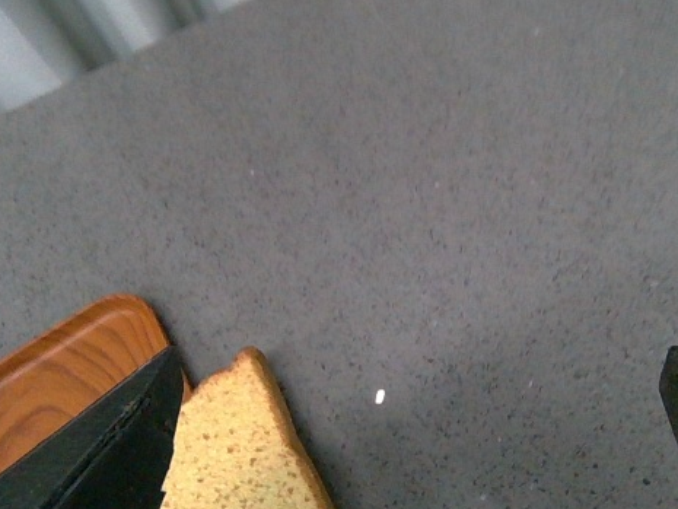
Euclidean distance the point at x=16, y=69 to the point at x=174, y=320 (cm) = 29.4
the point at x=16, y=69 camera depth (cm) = 50.0
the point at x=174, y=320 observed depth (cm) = 37.0
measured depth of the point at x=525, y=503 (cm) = 27.8
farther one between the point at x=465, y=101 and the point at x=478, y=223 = point at x=465, y=101
